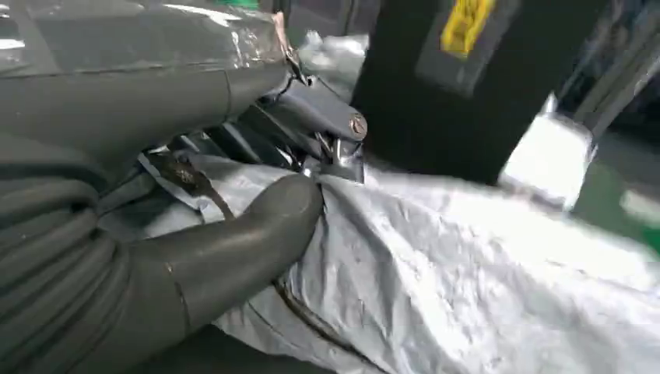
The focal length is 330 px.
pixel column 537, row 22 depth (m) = 0.21
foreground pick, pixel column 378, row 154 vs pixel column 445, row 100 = pixel column 445, row 100
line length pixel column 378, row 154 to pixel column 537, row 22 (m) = 0.15
